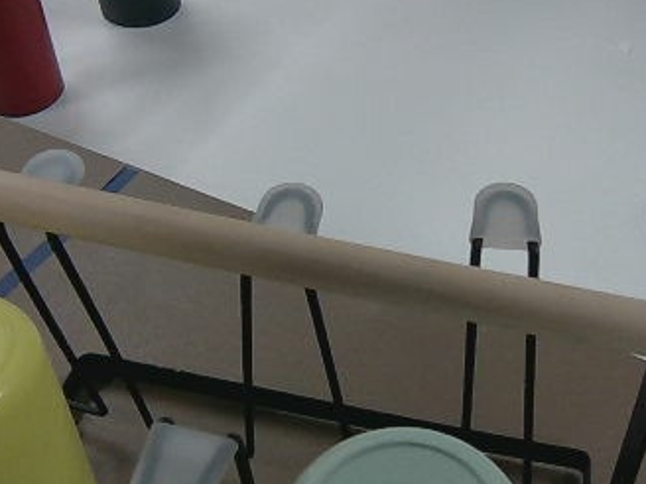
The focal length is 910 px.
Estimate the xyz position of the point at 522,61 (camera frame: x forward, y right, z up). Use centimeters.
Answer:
(77.2, 17.1, 15.5)

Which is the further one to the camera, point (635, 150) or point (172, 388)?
point (635, 150)

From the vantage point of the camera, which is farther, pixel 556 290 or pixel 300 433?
pixel 300 433

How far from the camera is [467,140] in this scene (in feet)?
2.30

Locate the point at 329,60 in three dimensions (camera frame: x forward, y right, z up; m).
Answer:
(0.780, 0.006, 0.156)

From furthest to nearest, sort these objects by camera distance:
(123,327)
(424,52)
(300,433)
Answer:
(424,52) → (123,327) → (300,433)

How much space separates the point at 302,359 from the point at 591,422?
13.5 centimetres

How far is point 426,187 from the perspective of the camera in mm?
664

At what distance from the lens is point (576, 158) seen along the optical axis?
0.68 meters

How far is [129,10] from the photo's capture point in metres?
0.81

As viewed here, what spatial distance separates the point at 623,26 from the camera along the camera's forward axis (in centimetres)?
80.9

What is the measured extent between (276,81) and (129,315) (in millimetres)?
355

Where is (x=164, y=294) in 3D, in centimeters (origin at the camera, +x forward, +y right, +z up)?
(46.2, -7.8, -2.6)

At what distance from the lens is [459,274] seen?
0.739 ft

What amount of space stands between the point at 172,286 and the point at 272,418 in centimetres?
9.7

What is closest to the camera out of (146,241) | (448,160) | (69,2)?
(146,241)

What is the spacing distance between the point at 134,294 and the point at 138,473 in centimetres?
25.3

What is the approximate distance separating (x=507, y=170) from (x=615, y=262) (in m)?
0.11

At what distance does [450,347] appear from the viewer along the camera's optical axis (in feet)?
1.42

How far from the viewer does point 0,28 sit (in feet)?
2.23

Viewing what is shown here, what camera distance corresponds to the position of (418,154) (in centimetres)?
68.9

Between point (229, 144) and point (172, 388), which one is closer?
point (172, 388)

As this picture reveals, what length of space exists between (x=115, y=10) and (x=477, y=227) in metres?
0.63
